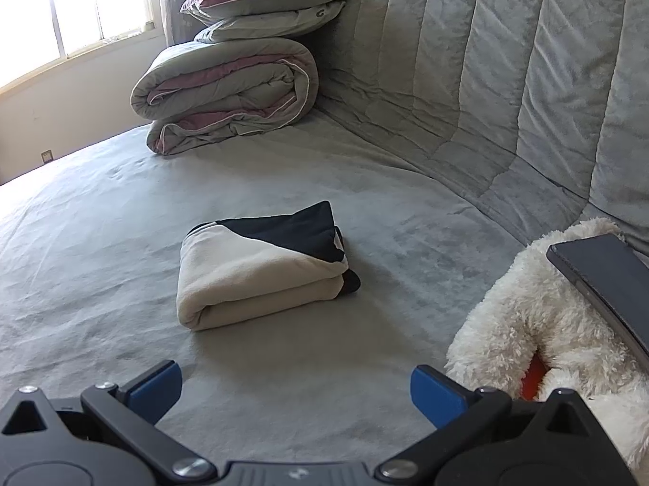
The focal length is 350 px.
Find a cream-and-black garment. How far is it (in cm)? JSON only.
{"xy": [241, 268], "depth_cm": 35.7}
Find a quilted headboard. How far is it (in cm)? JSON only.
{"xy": [525, 85], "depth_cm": 35.8}
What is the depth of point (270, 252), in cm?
36.7
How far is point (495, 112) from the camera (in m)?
0.424
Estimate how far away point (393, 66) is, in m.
0.629
